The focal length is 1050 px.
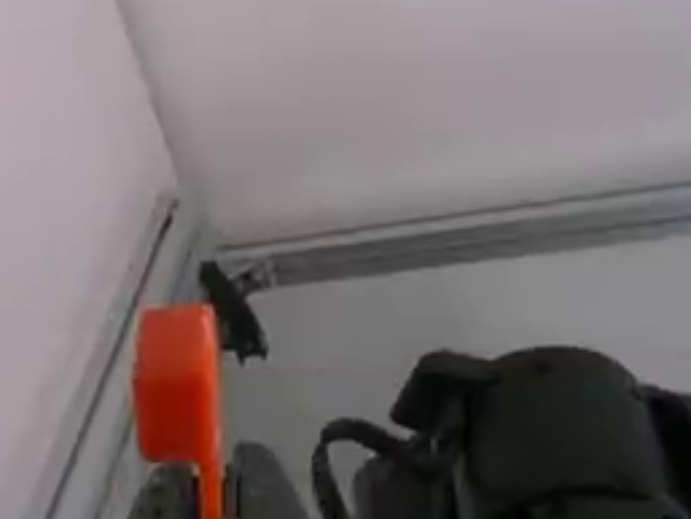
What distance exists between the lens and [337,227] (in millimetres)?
1031

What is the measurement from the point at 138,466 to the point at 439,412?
478mm

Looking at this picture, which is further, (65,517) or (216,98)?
(216,98)

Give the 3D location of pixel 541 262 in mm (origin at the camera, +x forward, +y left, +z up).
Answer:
(1012, -179, 0)

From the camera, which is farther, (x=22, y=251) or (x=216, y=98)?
(x=216, y=98)

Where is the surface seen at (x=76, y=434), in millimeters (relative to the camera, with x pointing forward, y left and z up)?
(710, 182, -118)

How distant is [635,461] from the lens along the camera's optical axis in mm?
283

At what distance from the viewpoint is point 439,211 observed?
1.014 metres

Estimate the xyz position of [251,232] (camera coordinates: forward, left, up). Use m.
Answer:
(1.043, 0.094, 0.027)

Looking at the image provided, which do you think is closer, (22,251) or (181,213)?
(22,251)

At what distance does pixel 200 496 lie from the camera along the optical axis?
90 millimetres

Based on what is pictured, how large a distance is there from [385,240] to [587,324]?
21.6cm

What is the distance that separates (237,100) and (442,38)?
0.195 metres

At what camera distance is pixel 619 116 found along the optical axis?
37.34 inches

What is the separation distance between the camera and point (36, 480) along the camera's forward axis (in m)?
0.672

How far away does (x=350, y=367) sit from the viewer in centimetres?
111.1

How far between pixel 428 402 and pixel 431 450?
19mm

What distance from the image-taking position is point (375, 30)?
915 millimetres

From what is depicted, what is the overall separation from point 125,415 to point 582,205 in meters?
0.451

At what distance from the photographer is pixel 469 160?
3.224ft

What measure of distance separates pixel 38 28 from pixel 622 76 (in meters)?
0.496
